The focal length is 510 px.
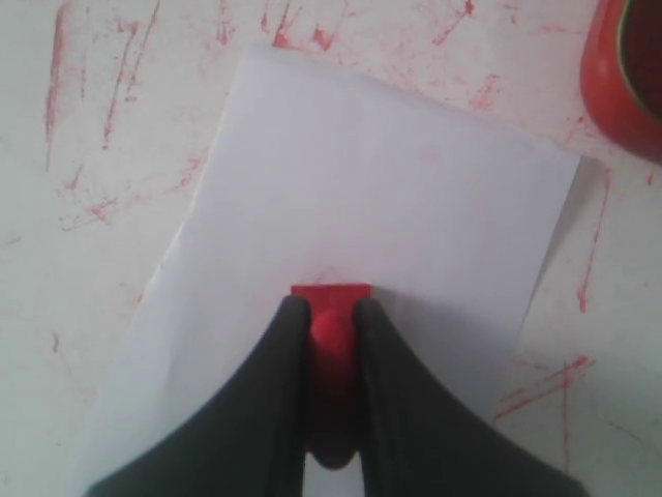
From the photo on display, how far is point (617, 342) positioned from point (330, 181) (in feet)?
0.291

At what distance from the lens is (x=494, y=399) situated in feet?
0.452

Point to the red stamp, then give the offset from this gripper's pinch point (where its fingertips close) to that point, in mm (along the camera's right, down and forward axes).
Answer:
(332,347), offset (1, -7, -17)

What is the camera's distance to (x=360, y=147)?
0.143 meters

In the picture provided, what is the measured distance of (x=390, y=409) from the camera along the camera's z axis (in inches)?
3.10

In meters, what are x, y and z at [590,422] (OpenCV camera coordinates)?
(0.069, 0.053, 0.137)

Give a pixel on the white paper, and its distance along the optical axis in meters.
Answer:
(363,177), 0.142 meters

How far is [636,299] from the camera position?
0.139 metres

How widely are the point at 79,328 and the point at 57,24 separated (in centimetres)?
8.6

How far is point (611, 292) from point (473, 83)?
2.70 inches

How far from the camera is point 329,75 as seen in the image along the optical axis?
145mm

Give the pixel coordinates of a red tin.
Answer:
[621,83]

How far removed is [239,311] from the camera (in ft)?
0.463

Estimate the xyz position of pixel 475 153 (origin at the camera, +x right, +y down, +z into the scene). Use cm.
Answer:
(4.1, -2.0, 14.3)

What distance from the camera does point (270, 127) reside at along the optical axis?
5.66 inches

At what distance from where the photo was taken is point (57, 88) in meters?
0.145

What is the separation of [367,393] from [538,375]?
0.068 m
